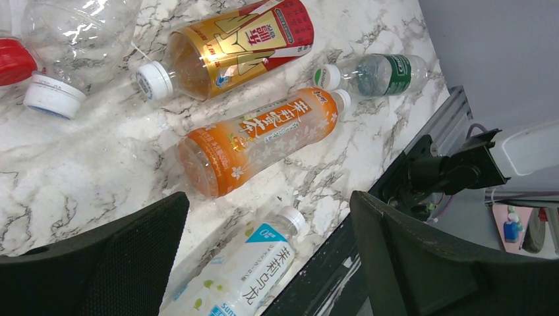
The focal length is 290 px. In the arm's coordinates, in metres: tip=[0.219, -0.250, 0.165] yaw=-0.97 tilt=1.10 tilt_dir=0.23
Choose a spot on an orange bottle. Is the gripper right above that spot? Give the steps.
Orange bottle: pixel (227, 149)
Going straight down, the gripper lands at: (178, 194)
Gap right in the picture ≈ 0.020 m
Gap up in the picture ≈ 0.037 m
Picture right, in the arm's axes = (cos(yaw), sin(yaw)) = (cos(-0.97), sin(-0.97)) = (0.565, -0.825)
Picture up, in the arm's axes = (-sin(yaw), cos(yaw)) = (0.825, 0.565)
Move = gap right * picture right + gap up * picture up = 0.020 * (0.565, -0.825) + 0.037 * (0.825, 0.565) = (0.042, 0.004) m
New position = tip + move = (0.219, -0.250) + (0.042, 0.004) = (0.261, -0.246) m
Distance to move = sqrt(0.042^2 + 0.004^2) = 0.042 m
Lined up (within 0.02 m)? 0.042 >= 0.02, so no
